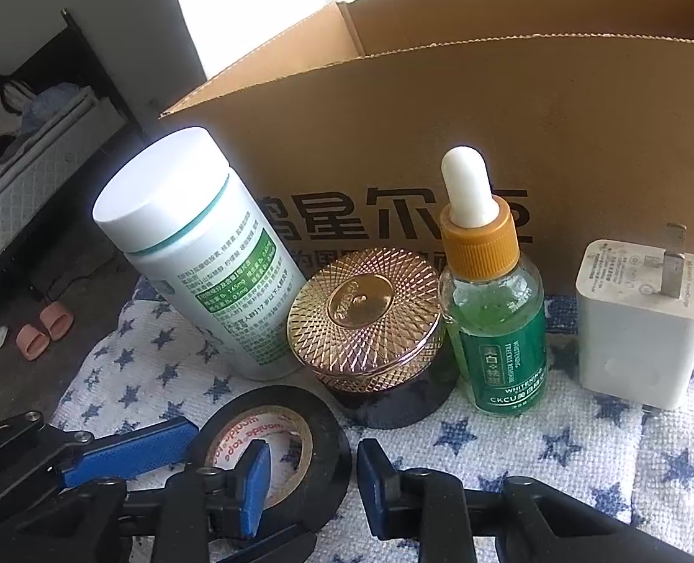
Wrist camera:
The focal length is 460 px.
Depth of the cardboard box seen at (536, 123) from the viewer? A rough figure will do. About 13 centimetres.
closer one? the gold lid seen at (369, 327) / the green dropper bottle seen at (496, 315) The green dropper bottle is nearer the lens.
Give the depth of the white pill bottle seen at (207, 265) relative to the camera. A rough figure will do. About 15 centimetres from the camera.
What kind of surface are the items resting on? A white cloth with blue stars
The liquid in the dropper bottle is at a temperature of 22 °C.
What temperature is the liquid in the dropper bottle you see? 22 °C
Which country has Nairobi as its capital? Kenya
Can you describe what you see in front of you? A white bottle, a jar with a shiny patterned lid, a dropper bottle, a roll of tape and a charger sit in front of a cardboard box, with gripper jaws in the foreground.
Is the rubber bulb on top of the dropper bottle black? No, it's white.
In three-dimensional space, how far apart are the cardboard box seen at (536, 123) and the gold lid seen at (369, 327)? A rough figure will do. It comes to 8 centimetres.
